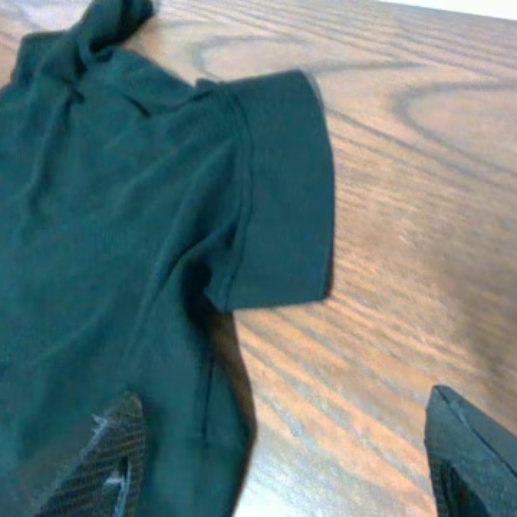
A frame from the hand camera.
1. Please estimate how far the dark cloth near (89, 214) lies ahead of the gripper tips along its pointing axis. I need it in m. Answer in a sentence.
The approach depth from the fingertips to the dark cloth near (89, 214) is about 0.284 m.
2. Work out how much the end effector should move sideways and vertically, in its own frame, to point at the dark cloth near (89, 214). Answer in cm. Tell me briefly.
Move 15.7 cm left and 5.5 cm down.
